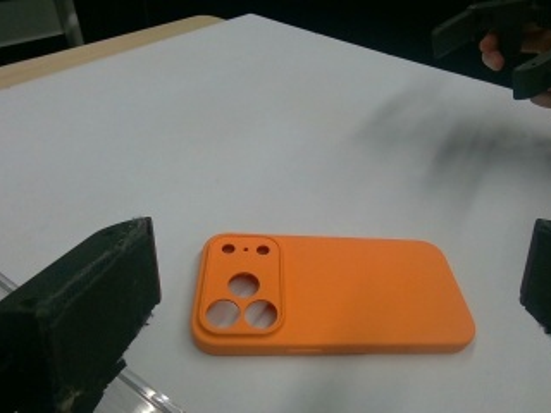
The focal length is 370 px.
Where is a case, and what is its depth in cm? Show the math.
Position in the image: (329, 291)
Endpoints: (195, 295), (462, 295)
Apparent size = 462 − 195 = 267 px
True size ≈ 15.3 cm
Depth = focal length × true size ÷ apparent size = 370 × 15.3 ÷ 267 = 21.2 cm
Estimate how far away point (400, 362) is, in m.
0.193
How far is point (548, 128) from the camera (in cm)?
43.5
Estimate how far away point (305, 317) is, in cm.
19.3
